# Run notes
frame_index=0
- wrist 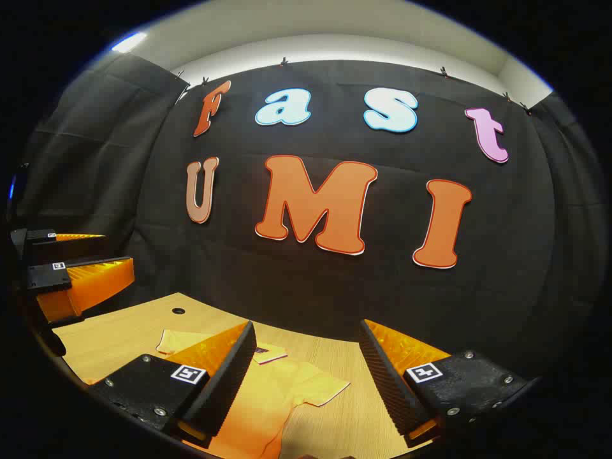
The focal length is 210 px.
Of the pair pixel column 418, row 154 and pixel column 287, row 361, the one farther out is pixel column 418, row 154.
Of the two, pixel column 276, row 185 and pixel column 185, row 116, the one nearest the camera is pixel column 276, row 185.
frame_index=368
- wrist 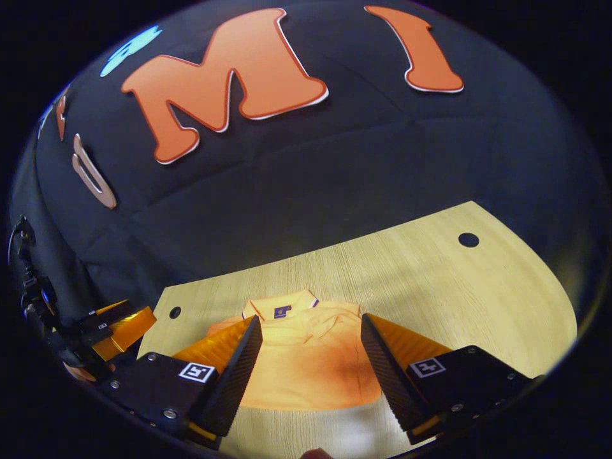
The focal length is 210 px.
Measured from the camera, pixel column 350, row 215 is 450 mm away.
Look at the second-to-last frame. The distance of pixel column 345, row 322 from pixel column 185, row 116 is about 1189 mm.
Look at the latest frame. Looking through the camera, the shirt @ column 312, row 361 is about 251 mm away.
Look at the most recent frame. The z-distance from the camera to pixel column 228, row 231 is 455 mm.
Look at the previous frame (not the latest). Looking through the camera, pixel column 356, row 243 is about 563 mm away.
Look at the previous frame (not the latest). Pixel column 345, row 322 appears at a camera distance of 602 mm.
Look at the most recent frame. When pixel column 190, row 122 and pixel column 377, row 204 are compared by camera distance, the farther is pixel column 377, row 204.
